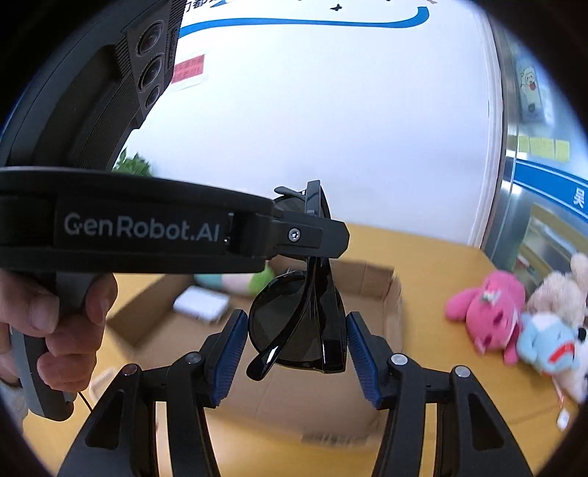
The photo places pixel (462, 363) at a depth of 30.5 cm.
Relative to the camera, pixel (424, 292) sits at a depth of 50.8 cm.
From the camera's viewpoint, the closer of pixel (289, 416) and pixel (425, 268) is pixel (289, 416).
